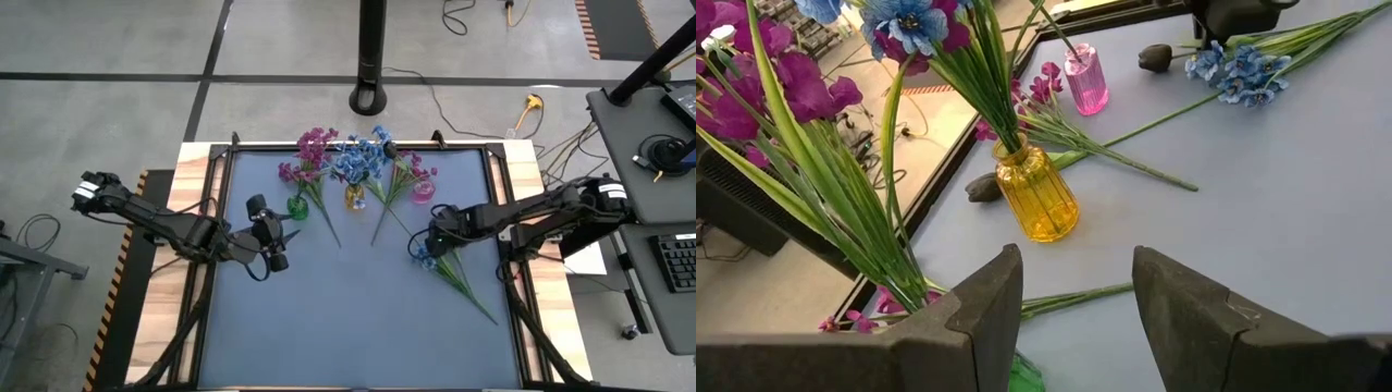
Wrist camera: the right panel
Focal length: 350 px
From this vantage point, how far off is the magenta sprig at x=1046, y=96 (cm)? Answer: 52.1 centimetres
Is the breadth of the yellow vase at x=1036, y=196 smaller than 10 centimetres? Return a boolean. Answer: true
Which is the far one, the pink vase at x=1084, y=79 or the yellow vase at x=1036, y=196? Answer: the pink vase
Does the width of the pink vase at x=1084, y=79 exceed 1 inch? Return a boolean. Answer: true
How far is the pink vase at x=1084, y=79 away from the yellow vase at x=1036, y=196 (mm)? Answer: 209 millimetres
